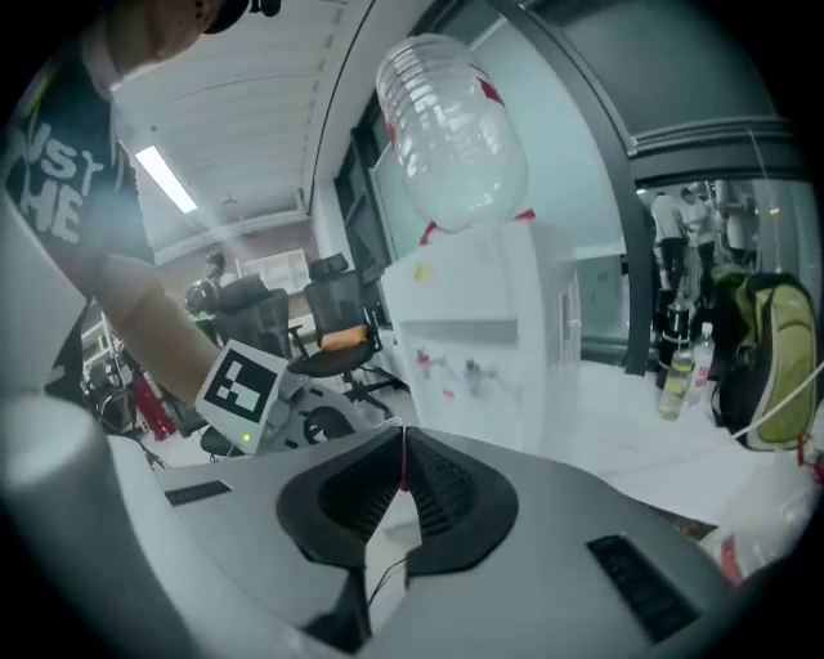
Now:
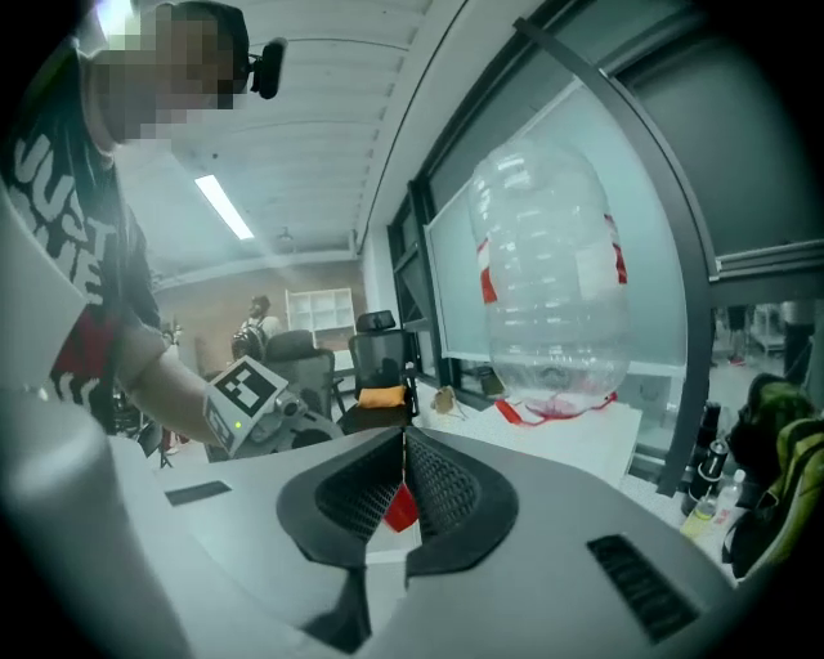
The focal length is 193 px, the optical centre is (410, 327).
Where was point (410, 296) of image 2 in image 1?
[363, 247]
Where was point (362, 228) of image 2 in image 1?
[308, 184]
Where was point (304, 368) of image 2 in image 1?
[259, 314]
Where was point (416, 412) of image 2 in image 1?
[379, 348]
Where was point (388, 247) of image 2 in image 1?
[336, 201]
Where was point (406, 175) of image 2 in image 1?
[348, 123]
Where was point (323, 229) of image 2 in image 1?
[268, 192]
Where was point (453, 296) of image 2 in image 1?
[403, 232]
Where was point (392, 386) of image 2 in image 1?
[352, 327]
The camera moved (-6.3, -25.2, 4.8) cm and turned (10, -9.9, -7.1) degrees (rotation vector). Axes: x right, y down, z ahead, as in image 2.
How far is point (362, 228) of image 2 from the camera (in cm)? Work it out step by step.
In image 1: (308, 184)
Lens distortion: too large to triangulate
Depth ≈ 278.7 cm
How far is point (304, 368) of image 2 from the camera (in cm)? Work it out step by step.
In image 1: (259, 314)
Lens distortion: too large to triangulate
Depth ≈ 106.0 cm
